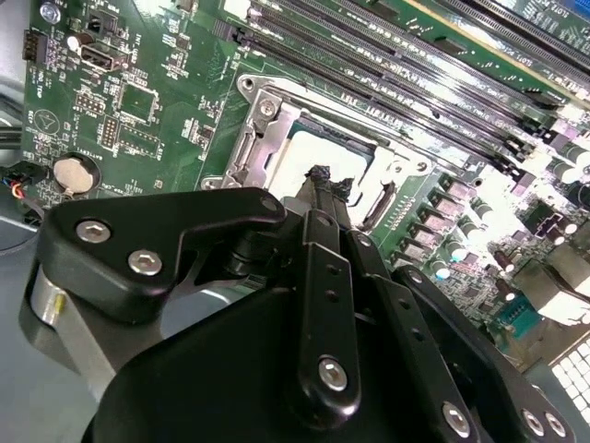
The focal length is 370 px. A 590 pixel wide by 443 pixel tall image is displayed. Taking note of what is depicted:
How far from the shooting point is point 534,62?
6.16 inches

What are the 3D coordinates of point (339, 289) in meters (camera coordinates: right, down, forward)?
(0.011, 0.016, 0.086)

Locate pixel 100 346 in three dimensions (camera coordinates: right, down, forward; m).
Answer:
(-0.034, 0.022, 0.064)

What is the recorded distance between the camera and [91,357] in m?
0.065

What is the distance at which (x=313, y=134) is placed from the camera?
0.566 ft

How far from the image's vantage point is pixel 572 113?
0.497 feet

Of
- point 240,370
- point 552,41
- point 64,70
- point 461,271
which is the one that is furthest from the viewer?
point 461,271

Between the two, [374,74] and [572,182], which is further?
[572,182]

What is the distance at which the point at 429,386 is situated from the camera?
0.225 feet

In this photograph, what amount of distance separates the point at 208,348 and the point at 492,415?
6.6cm

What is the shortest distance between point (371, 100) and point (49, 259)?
0.467 ft

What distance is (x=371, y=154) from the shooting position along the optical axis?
0.578 ft

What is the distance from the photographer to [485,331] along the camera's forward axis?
0.232 m

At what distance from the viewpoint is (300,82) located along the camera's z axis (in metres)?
0.165

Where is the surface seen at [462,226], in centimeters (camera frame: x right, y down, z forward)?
(9.3, 0.4, 20.0)

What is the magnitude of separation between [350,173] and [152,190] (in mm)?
105

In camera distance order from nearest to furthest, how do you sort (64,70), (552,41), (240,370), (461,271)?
(240,370) → (552,41) → (64,70) → (461,271)

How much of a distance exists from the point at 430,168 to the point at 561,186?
7.1cm

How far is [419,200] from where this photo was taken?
19.4 centimetres

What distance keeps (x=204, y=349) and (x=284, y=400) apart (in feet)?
0.054

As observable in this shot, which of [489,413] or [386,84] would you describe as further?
[386,84]

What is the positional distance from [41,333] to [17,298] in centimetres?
11.9
